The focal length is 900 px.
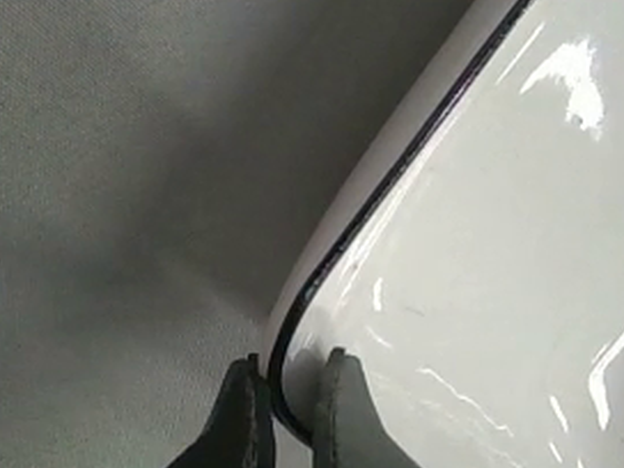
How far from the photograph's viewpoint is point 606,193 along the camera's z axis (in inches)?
8.12

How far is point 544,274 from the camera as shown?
205 millimetres

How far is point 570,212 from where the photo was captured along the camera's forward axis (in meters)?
0.20

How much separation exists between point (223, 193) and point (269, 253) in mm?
17

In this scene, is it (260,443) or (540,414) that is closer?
(260,443)

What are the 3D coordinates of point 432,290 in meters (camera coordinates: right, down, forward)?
(0.025, 0.012, 0.185)

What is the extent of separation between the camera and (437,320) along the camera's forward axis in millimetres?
189

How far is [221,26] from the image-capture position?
0.13 metres

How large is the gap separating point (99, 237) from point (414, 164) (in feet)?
0.19

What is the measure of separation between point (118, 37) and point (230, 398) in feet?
0.17

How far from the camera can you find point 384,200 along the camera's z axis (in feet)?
0.52

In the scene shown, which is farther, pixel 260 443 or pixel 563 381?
pixel 563 381

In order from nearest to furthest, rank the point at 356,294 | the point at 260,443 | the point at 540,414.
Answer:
1. the point at 260,443
2. the point at 356,294
3. the point at 540,414

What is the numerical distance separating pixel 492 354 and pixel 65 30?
125 mm

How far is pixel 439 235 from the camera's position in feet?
0.59

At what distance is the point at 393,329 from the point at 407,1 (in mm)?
64

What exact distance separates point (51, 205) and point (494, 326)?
10.9 cm

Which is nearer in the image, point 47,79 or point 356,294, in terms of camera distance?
point 47,79

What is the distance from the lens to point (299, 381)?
126 mm

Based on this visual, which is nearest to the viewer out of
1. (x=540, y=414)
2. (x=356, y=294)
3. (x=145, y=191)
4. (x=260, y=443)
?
(x=260, y=443)

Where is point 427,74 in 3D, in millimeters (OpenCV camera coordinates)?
(20, -28, 158)

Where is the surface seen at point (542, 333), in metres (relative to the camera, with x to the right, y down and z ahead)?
(0.055, 0.024, 0.214)

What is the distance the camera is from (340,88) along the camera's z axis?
153mm
